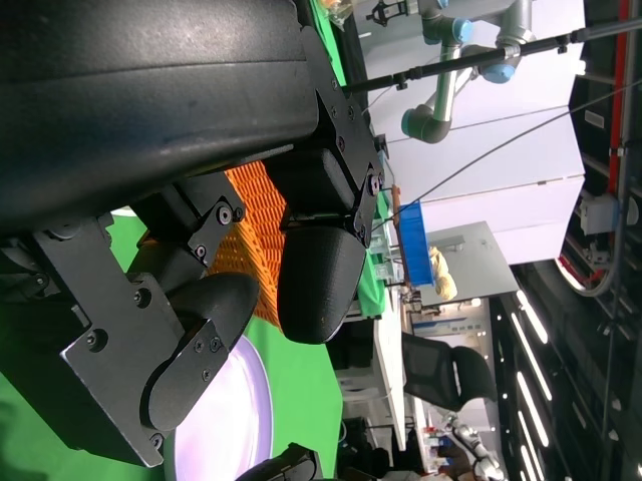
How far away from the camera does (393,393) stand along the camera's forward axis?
1413 millimetres

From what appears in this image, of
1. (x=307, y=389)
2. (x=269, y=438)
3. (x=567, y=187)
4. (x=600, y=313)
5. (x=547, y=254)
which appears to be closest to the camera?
(x=269, y=438)

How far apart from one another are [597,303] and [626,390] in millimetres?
865

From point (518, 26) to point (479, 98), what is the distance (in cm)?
47.7

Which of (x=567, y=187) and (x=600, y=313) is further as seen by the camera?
(x=600, y=313)

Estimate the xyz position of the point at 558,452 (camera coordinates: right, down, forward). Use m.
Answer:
(2.707, 2.483, 4.564)

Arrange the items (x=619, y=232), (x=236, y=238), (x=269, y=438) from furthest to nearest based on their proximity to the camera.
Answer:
(x=619, y=232)
(x=269, y=438)
(x=236, y=238)

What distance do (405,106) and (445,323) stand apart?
3.574 metres

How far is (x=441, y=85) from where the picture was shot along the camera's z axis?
1345 mm

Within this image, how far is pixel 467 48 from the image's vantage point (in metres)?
1.726

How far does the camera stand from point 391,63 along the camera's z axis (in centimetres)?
184.7

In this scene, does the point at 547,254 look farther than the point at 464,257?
Yes

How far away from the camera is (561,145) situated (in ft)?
6.672

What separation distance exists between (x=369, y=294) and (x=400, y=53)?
1.211 meters

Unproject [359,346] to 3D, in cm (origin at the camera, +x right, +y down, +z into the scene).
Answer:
(13.2, 44.1, 165.9)

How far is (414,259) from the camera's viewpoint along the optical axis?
121.7cm

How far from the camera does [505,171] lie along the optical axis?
2027mm

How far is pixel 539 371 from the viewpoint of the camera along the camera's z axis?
4.770 meters

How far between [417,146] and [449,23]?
31.88 inches

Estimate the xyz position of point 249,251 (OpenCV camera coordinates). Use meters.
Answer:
(-0.076, 0.009, 0.378)

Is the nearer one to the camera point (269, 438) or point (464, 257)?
point (269, 438)

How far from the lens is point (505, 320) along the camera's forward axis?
4896 mm

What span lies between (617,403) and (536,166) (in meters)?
3.254
